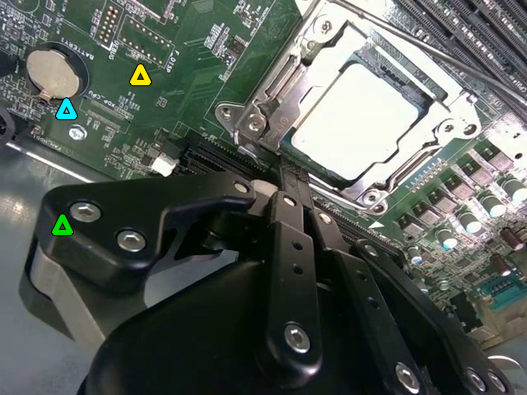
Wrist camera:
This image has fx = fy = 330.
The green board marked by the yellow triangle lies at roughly 13.5 cm from the camera.
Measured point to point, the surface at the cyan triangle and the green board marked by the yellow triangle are 4.0 cm apart.
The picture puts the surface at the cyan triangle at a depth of 14.5 cm.
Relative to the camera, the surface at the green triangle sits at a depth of 6.7 cm.
